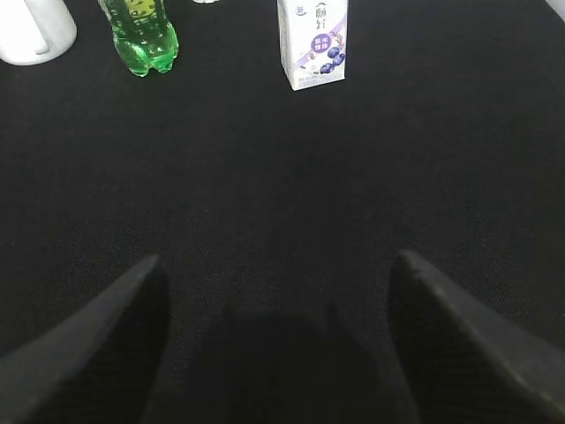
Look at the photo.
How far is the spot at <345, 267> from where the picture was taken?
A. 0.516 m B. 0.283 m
B
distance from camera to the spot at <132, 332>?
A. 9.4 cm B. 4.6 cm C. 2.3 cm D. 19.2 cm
A
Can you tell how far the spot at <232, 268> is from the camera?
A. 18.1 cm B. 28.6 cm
B
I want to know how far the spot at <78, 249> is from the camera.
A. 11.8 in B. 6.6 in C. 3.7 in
A
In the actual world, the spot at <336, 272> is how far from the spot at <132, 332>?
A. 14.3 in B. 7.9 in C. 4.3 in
B
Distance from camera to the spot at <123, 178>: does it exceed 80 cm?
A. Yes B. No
B
